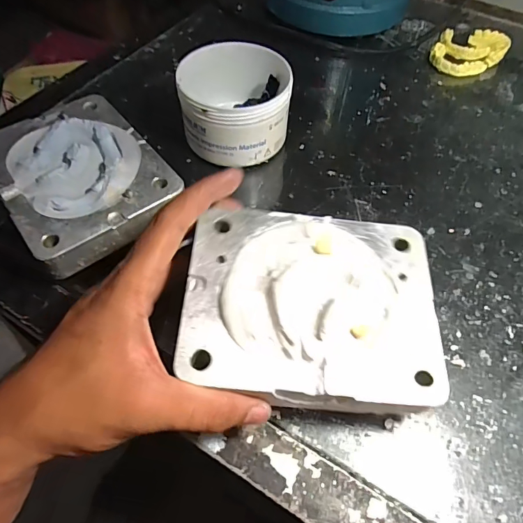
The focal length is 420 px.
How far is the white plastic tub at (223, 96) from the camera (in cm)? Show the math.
Opposite edges: (234, 41), (234, 167)
Real size ~ 10.8 cm
Apparent size = 167 - 41 = 126 px
Distance from the camera = focal length * real size / apparent size = 420 * 10.8 / 126 = 36.0 cm
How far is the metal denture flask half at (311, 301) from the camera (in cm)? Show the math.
Opposite edges: (172, 359), (445, 359)
Real size ~ 15.3 cm
Apparent size = 445 - 172 = 273 px
Distance from the camera = focal length * real size / apparent size = 420 * 15.3 / 273 = 23.5 cm
